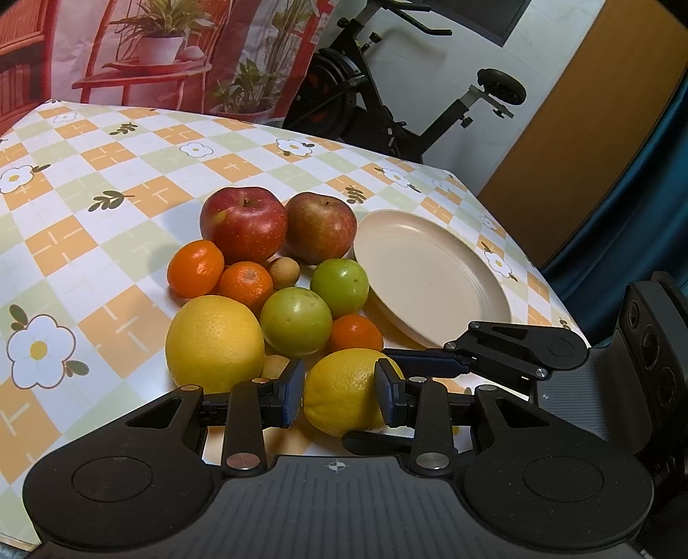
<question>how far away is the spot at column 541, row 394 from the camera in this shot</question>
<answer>146 mm.</answer>
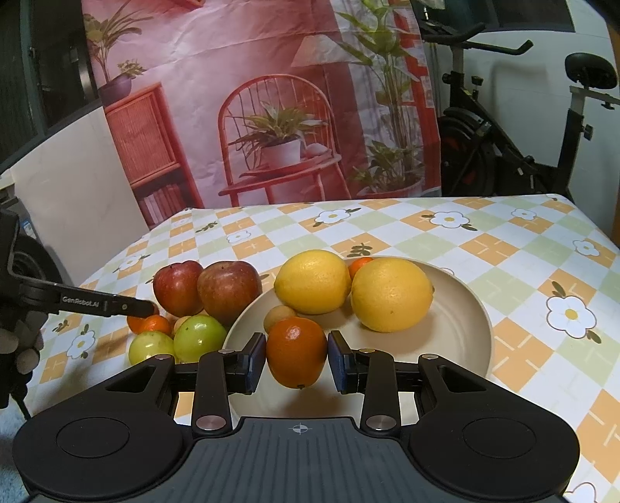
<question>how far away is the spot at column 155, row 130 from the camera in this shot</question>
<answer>770 mm.</answer>
